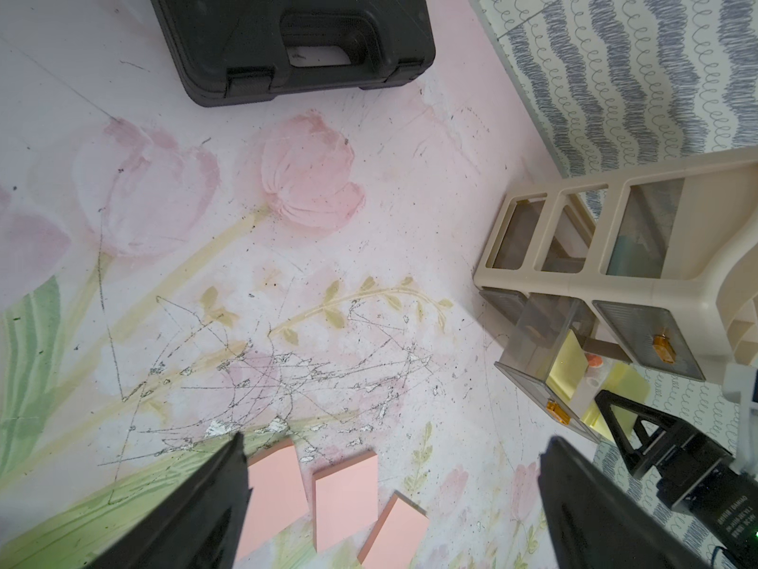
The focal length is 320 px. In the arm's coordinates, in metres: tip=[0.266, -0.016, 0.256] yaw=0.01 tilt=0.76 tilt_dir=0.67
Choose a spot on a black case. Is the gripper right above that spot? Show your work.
Black case: pixel (229, 38)
Going straight down, the gripper lands at: (237, 330)
Gap right in the picture: about -0.014 m
Gap up in the picture: about 0.200 m
Picture right, in the arm's axes = (cos(yaw), sin(yaw)) = (cos(0.01), sin(0.01)) = (1.000, 0.010)
Picture up, in the arm's axes = (-sin(yaw), cos(yaw)) = (-0.010, 1.000)
Move = gap right * picture right + gap up * picture up = -0.014 * (1.000, 0.010) + 0.200 * (-0.010, 1.000) = (-0.016, 0.200) m
Target = tip + move = (0.266, -0.016) + (-0.016, 0.200) = (0.250, 0.184) m
Distance to move = sqrt((-0.016)^2 + 0.200^2) = 0.201 m
Lined up (within 0.02 m)? 0.201 >= 0.02, so no
